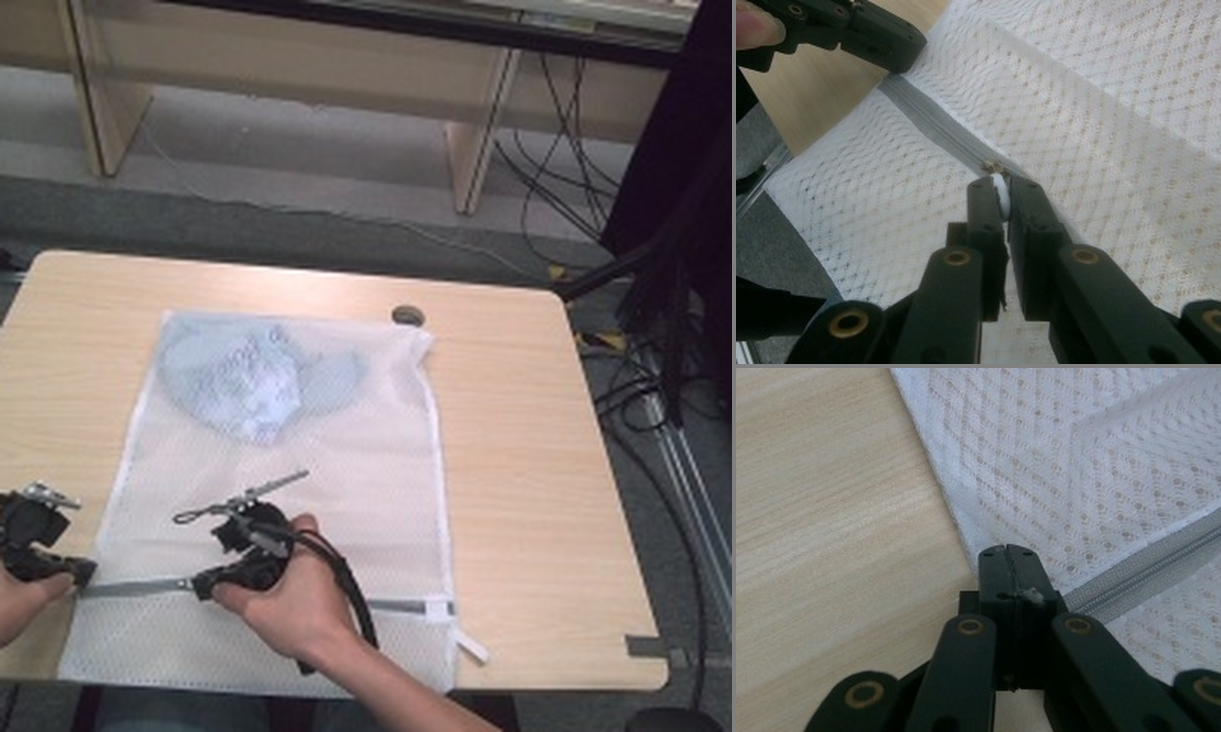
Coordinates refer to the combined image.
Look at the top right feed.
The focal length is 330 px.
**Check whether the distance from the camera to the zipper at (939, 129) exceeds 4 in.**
yes

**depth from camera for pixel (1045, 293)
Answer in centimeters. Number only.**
8

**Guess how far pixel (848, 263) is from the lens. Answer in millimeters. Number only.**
162

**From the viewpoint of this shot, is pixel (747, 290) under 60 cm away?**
yes

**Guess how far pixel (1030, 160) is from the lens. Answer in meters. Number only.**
0.15

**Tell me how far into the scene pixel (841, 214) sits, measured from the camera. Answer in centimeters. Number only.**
17

